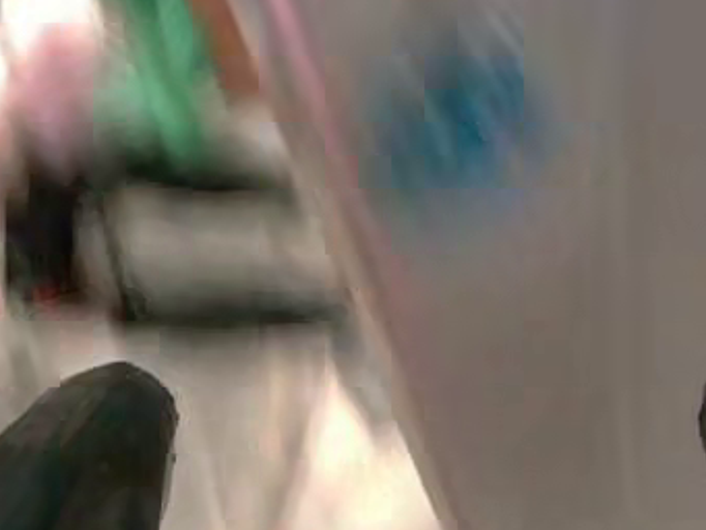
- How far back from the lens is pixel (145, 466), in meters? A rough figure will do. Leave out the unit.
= 0.09
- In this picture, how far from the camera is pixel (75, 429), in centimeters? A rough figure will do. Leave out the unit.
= 8
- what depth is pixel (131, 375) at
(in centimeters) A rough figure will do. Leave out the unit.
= 10
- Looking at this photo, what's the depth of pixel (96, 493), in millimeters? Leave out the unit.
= 73
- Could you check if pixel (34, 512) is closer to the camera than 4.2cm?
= no
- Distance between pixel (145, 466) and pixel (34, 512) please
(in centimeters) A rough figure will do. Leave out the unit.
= 2
